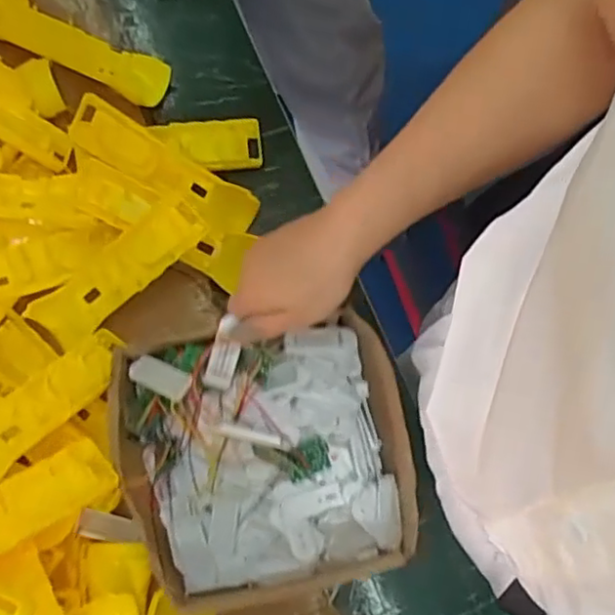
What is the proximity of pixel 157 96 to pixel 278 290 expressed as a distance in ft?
0.93

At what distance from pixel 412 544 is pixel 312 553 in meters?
0.08

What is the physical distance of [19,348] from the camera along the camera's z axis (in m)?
0.54

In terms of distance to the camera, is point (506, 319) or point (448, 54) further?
point (448, 54)

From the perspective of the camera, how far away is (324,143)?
1.20 m

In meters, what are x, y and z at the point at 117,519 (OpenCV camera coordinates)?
(-0.150, 0.169, 0.499)

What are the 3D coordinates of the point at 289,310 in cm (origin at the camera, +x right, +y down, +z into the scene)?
(-1.2, 0.3, 42.3)

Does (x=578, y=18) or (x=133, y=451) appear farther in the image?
(x=133, y=451)

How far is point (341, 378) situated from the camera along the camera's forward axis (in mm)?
487

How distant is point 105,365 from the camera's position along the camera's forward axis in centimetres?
52.6

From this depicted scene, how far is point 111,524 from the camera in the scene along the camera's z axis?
49.6cm

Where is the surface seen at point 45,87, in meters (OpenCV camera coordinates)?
(-0.231, -0.192, 0.594)

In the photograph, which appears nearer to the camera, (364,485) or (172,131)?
(364,485)

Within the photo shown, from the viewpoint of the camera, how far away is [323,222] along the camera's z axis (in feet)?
1.33

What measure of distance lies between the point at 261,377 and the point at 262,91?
11.67 inches

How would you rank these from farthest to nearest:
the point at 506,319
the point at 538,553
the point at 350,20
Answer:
the point at 350,20 > the point at 506,319 > the point at 538,553

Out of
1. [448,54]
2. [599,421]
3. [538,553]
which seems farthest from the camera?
[448,54]

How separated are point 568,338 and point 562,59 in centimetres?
19.0

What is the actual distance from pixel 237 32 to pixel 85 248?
26.4 cm

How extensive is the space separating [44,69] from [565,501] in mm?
571

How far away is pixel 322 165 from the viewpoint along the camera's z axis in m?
1.24

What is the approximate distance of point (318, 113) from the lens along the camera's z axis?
1081 millimetres

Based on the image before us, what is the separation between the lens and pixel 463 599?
48.8cm
